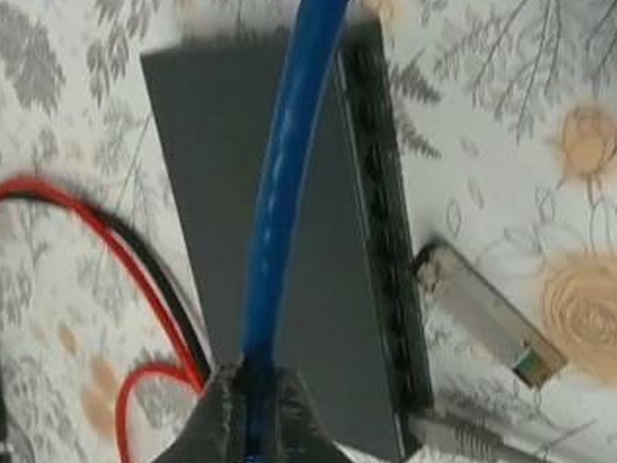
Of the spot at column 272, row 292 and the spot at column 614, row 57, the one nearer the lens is the spot at column 272, row 292.
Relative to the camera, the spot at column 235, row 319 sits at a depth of three hundred fifty millimetres.
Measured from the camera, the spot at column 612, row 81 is two hundred thirty-six millimetres away.
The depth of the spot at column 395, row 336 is three hundred four millimetres.
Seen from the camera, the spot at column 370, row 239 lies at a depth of two hundred eighty-seven millimetres.
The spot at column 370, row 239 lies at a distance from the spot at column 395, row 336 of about forty millimetres.
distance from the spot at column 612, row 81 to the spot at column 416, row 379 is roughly one hundred thirty-one millimetres
